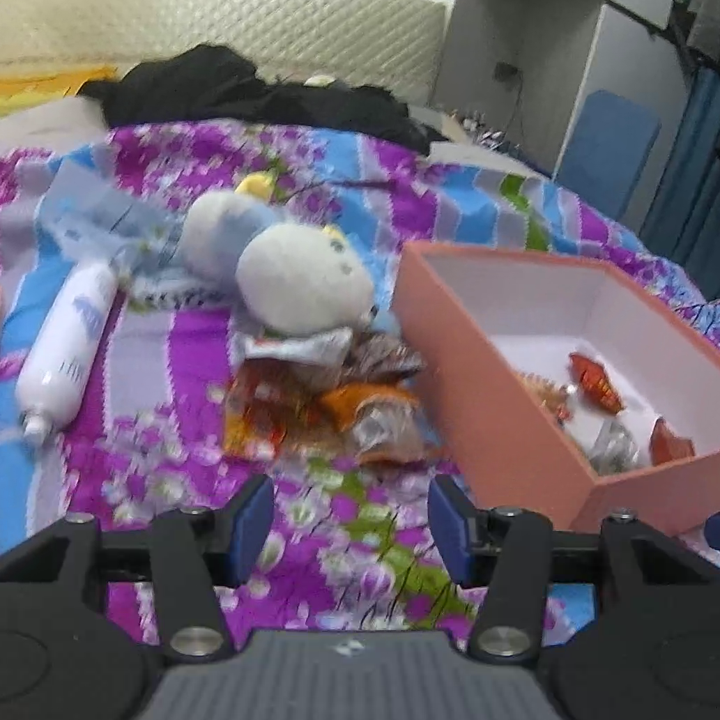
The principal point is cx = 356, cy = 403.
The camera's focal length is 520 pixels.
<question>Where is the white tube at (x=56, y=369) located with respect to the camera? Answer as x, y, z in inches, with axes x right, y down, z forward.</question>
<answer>(-9.2, 0.1, 14.4)</answer>
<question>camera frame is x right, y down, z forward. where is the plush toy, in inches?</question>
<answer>(-1.7, -3.0, 17.7)</answer>
